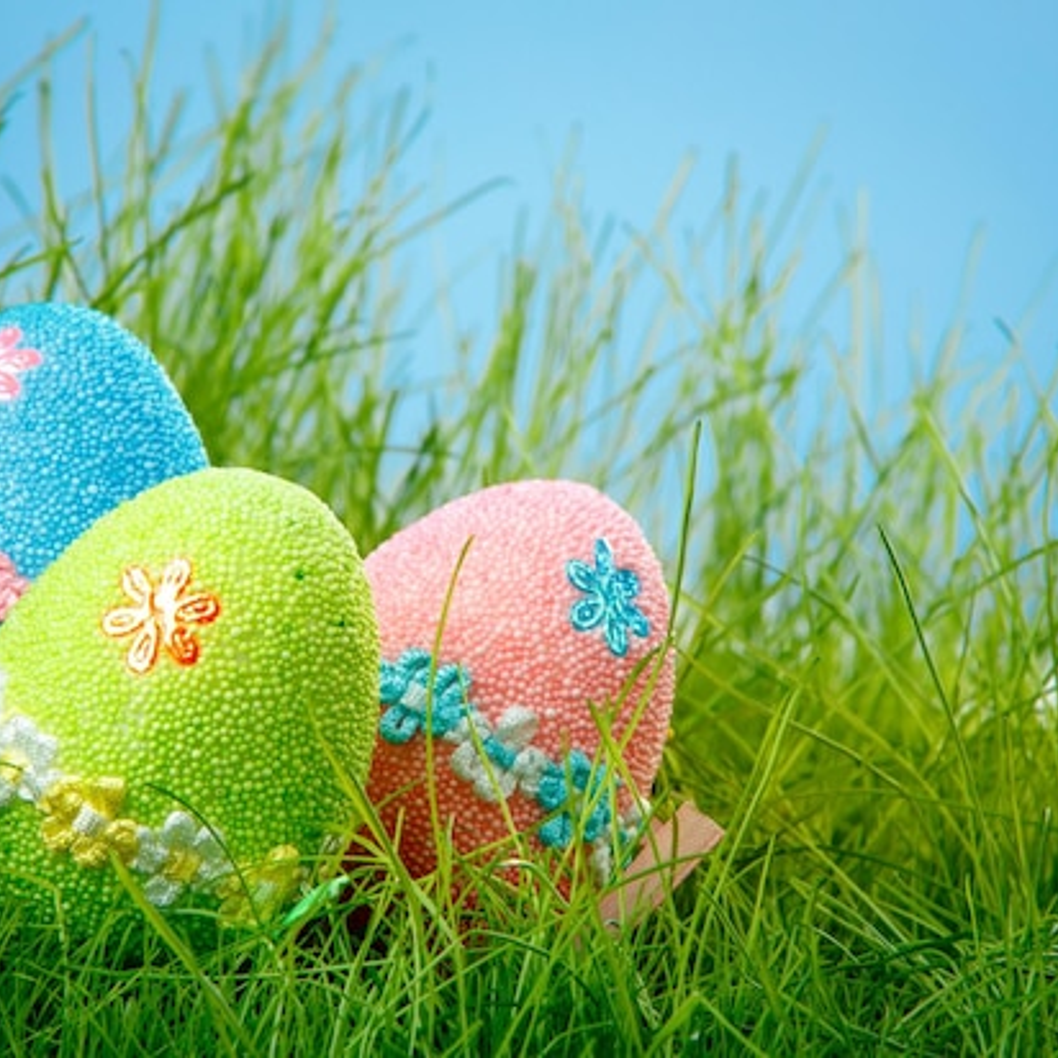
1. narrower than 30mm, the pink easter egg at pixel (522, 676)? (Y/N)
N.
2. From this photo, how wide is the sequin decoration at pixel (160, 617)? [millimeters] Number only.
16
3. Estimate the easter egg at pixel (170, 712)'s real width, not how big it looks in the image. [millimeters] Number only.
54
4. What's your best estimate of how long the blue flower decoration at pixel (607, 599) is? [millimeters] Number only.
17
5. Quick check: how far is the pink easter egg at pixel (522, 676) from the blue flower decoration at pixel (607, 599)? [millimeters] Number only.
19
